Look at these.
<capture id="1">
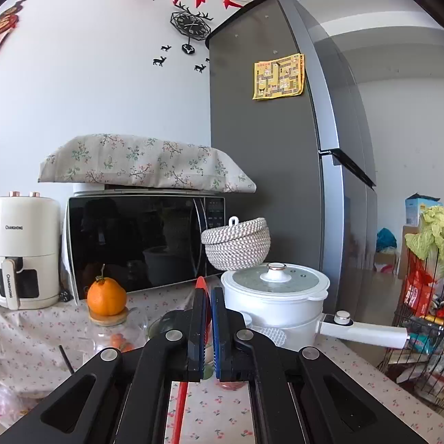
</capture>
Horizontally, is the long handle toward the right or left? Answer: Right
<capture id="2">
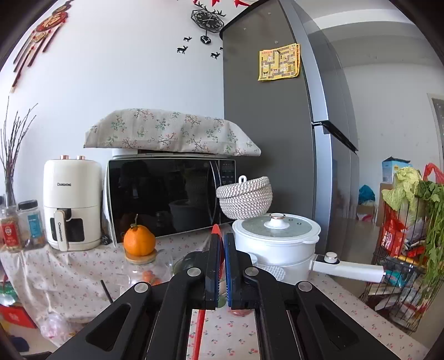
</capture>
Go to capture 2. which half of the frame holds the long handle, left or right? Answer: Right
